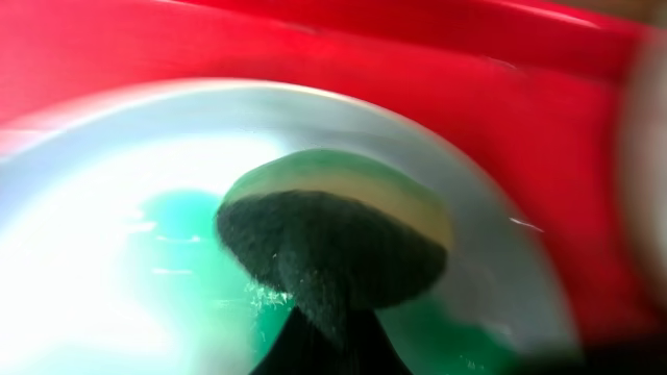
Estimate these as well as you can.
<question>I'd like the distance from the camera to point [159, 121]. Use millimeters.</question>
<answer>around 94 millimeters</answer>
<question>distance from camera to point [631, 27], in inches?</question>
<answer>around 5.2 inches</answer>
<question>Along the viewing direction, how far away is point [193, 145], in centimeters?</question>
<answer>around 9.6 centimeters</answer>
